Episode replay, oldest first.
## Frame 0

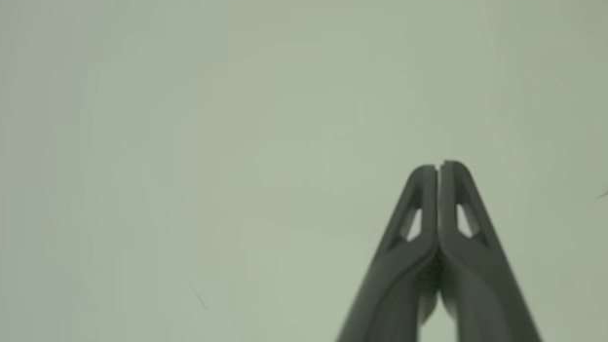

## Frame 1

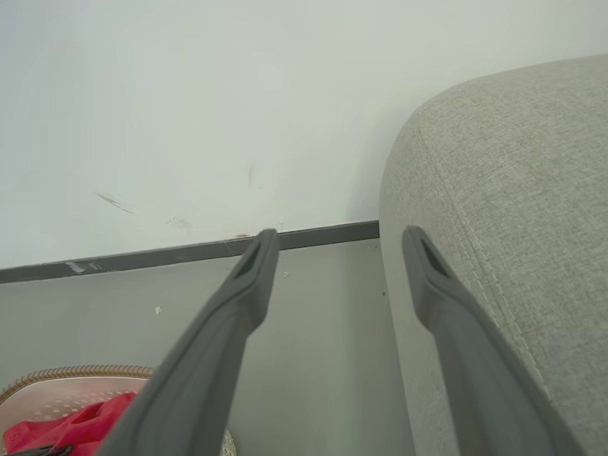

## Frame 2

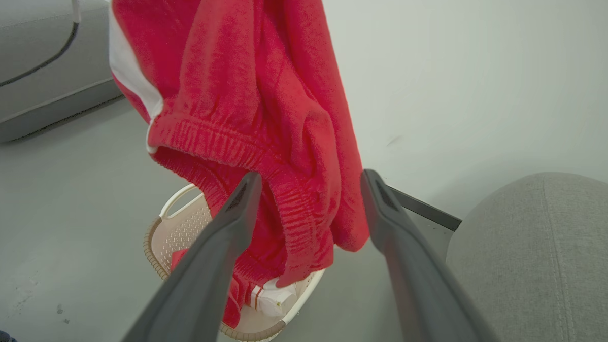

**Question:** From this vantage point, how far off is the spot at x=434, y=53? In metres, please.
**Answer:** Around 0.431 meters.

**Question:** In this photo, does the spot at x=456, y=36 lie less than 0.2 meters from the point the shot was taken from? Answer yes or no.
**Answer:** no

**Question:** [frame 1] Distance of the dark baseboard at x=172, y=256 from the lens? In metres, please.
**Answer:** It's about 0.662 meters away.

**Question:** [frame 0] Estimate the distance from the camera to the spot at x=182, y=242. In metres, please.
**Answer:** 0.688 meters.

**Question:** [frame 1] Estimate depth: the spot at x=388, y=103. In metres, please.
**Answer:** The depth is 0.427 meters.

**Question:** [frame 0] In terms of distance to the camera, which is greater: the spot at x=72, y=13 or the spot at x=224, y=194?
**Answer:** The spot at x=224, y=194 lies farther out.

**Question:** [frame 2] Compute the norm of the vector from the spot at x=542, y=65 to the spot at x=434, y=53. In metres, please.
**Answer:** That's roughly 0.153 meters.

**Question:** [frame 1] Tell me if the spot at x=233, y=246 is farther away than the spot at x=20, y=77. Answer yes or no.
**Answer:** yes

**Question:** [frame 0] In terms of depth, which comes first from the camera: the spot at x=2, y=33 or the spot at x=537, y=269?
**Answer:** It's the spot at x=2, y=33.

